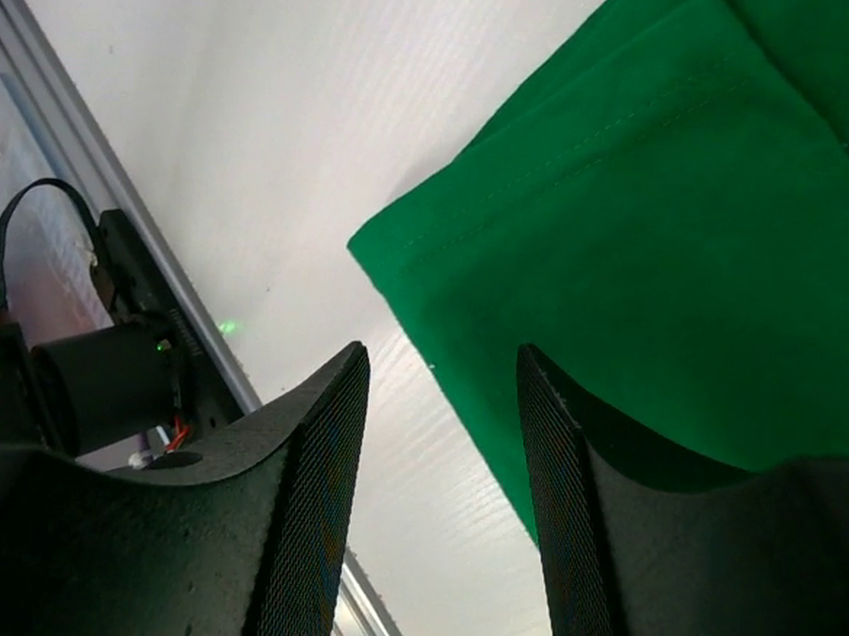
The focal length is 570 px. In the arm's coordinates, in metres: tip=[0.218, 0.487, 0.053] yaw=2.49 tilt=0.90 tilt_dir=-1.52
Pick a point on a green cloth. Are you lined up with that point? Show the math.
Green cloth: pixel (678, 214)
Where the gripper would land, going straight down: (489, 334)
Gap right in the picture ≈ 0.050 m
Gap up in the picture ≈ 0.038 m
Picture right, in the arm's axes = (cos(yaw), sin(yaw)) = (cos(2.49), sin(2.49)) = (-0.795, 0.606)
Picture up, in the arm's axes = (-sin(yaw), cos(yaw)) = (-0.606, -0.795)
Move = gap right × picture right + gap up × picture up = 0.050 × (-0.795, 0.606) + 0.038 × (-0.606, -0.795) = (-0.063, 0.000) m
Target = tip + move = (0.218, 0.487) + (-0.063, 0.000) = (0.155, 0.487) m
Length of the move = √((-0.063)² + 0.000²) = 0.063 m
Lined up (within 0.02 m)? 0.063 ≥ 0.02, so no
